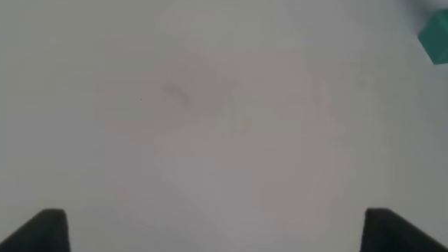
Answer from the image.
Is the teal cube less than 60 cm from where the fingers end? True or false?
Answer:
True
